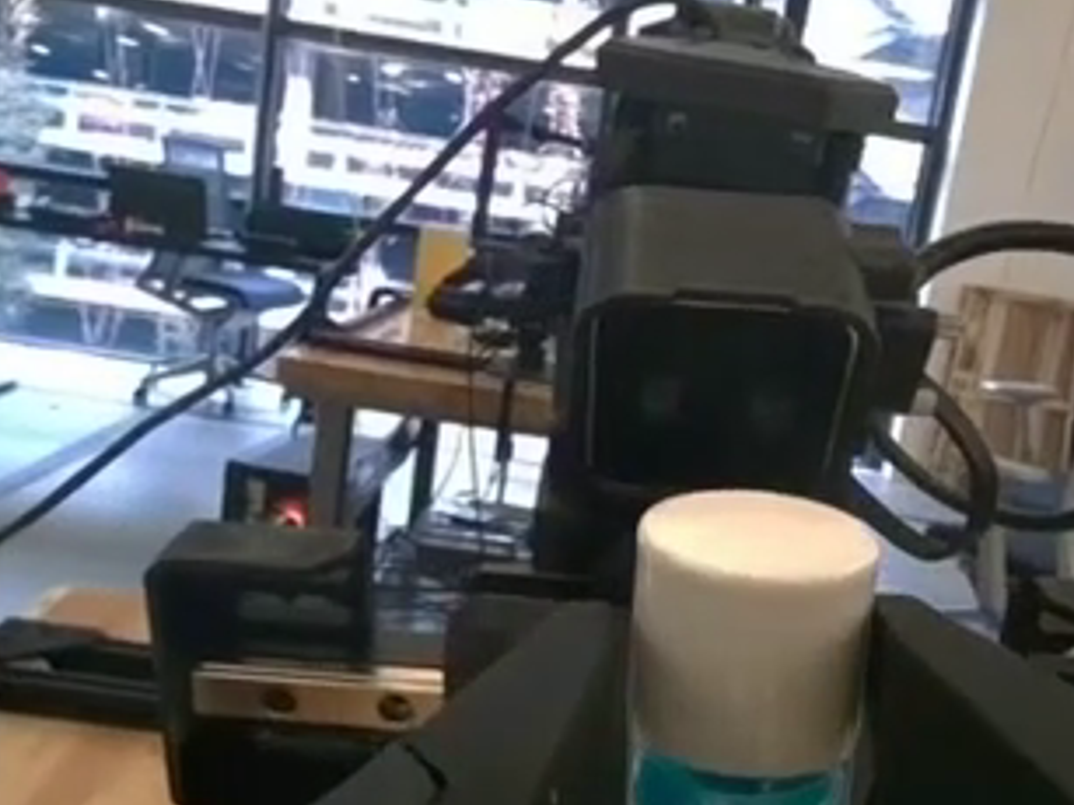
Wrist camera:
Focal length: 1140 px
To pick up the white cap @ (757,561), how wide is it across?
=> about 2.0 centimeters
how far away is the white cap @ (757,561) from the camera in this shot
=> about 10.0 centimeters
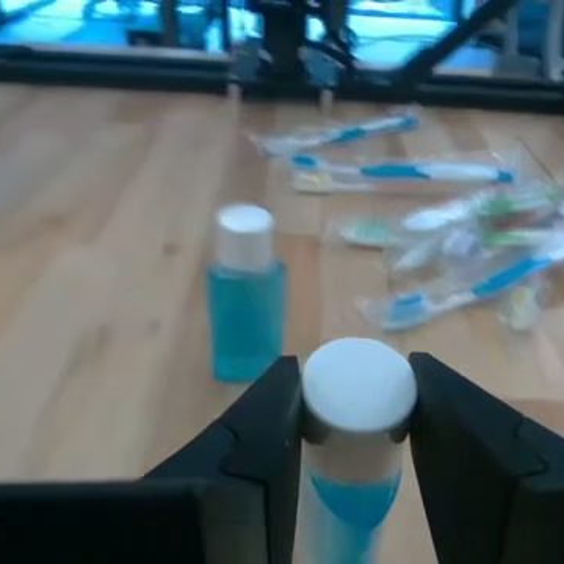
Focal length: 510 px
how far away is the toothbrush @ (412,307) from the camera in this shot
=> about 29.6 centimeters
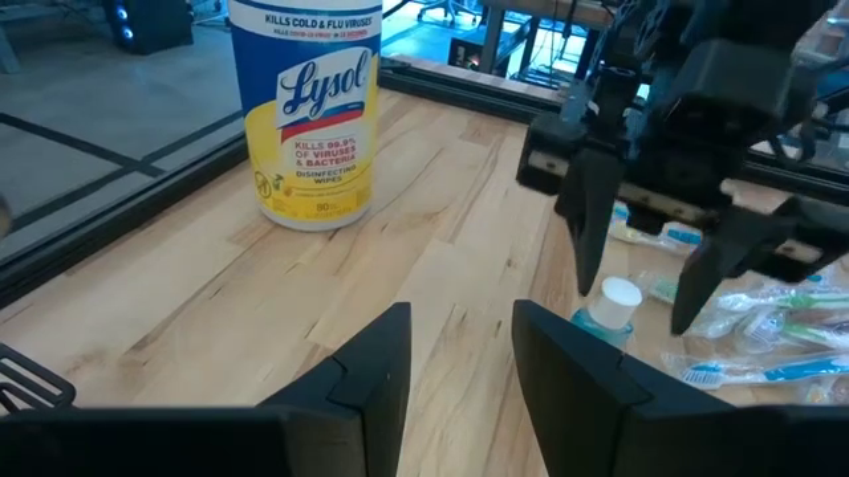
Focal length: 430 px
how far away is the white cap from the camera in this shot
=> about 22.9 centimeters
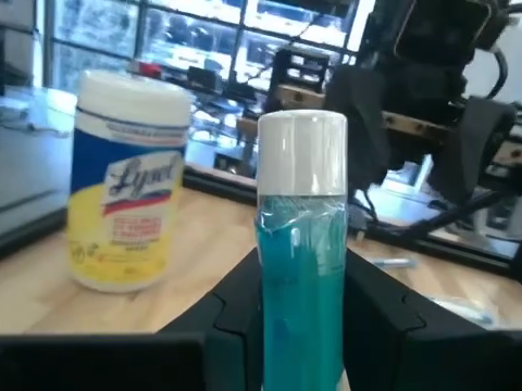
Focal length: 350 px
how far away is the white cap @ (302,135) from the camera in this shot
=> about 8.4 centimeters
